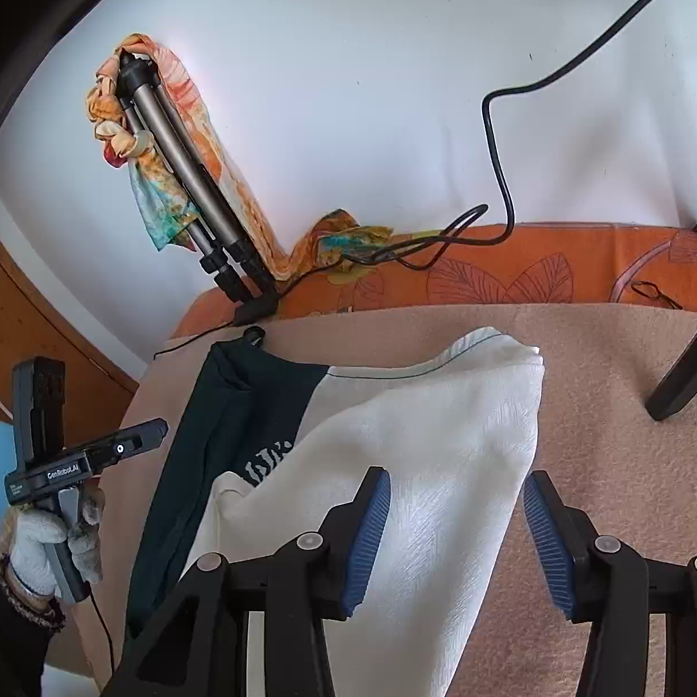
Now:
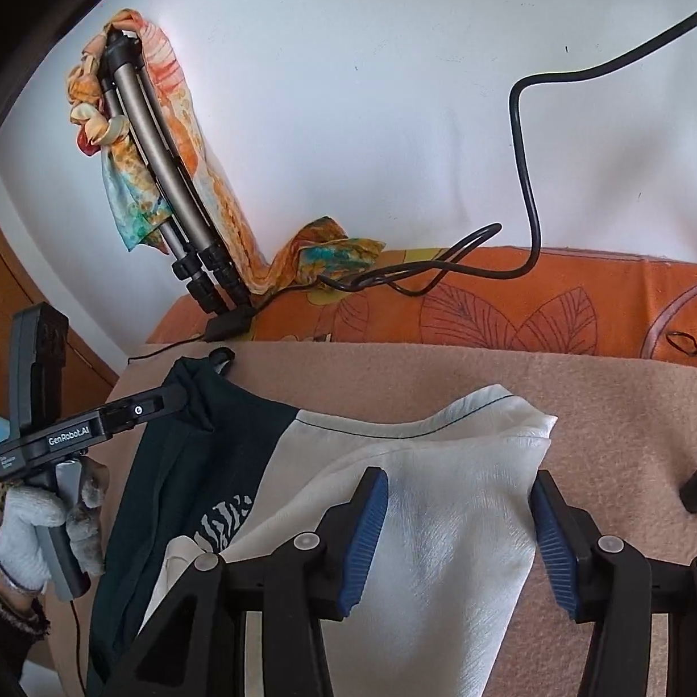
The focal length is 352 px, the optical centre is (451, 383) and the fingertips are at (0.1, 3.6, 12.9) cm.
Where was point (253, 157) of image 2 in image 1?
[269, 165]
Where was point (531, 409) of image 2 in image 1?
[518, 344]
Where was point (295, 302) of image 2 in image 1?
[317, 284]
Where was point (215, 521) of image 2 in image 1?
[258, 466]
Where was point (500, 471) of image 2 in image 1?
[494, 393]
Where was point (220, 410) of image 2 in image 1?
[256, 376]
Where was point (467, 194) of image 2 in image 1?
[460, 183]
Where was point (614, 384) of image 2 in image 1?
[585, 323]
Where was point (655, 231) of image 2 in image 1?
[624, 201]
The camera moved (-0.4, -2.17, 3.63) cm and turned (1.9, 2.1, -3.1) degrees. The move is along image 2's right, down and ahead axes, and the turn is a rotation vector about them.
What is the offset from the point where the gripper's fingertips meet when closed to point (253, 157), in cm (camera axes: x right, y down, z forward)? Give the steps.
Match in image 1: (269, 165)
Lens distortion: too large to triangulate
Depth ~ 19.2 cm
Right of the camera ~ -14.9 cm
Down from the camera ~ -17.1 cm
From the fingertips = (right, down, depth) - fingertips = (-14.9, -17.1, 19.2) - (0.1, 3.6, 12.9) = (-15.0, -20.7, 6.3) cm
Between the fingers? no
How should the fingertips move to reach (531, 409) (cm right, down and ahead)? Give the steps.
Match in image 1: (518, 344)
Lens distortion: small
Without the rotation = (518, 344) rotated by (-1.9, -2.1, 3.1) degrees = (506, 359)
Parallax in y = 359 - 409 = -50 px
Pixels from centre = 359 - 383 = -24 px
Depth = (focal length * move down - pixels from centre * move ahead) / parallax = (352 * (-2.17) - (-24) * 3.63) / (-50) = (-763.84 - (-87.12)) / (-50) = -676.72 / (-50) = 13.5 cm
Right of the camera = (x - centre x) * depth / focal length = (531 - 451) * 13.5 / 352 = 3.1 cm
Down from the camera = (y - centre y) * depth / focal length = (409 - 383) * 13.5 / 352 = 1.0 cm
From the fingertips = (right, down, depth) - fingertips = (3.1, 1.0, 13.5) - (0.1, 3.6, 12.9) = (3.0, -2.6, 0.6) cm
Between the fingers? no
